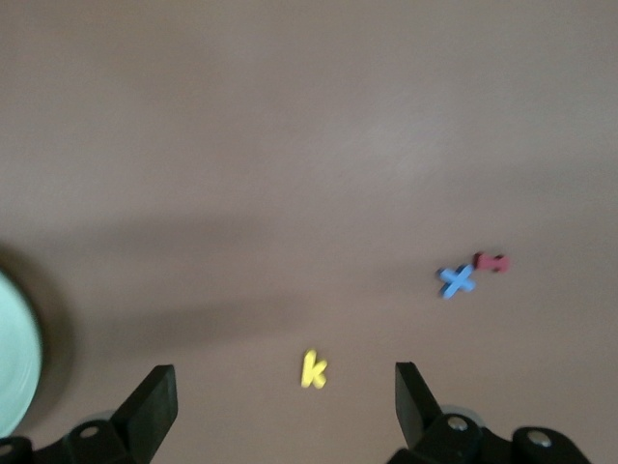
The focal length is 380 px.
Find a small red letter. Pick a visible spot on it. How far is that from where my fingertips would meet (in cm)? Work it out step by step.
Where the fingertips would meet: at (286, 369), depth ≈ 16.4 cm
Small red letter: at (490, 263), depth ≈ 37.1 cm
Ahead = object depth − fingertip depth = 37.1 − 16.4 = 20.7 cm
Right of the fingertips ≈ 18.9 cm
Down from the fingertips ≈ -3.0 cm
Straight-line distance = √(ahead² + right² + down²) = √(20.7² + 18.9² + (-3.0)²) = 28.2 cm
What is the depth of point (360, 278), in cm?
36.2
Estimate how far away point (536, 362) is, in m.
0.396
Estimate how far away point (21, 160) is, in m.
0.315
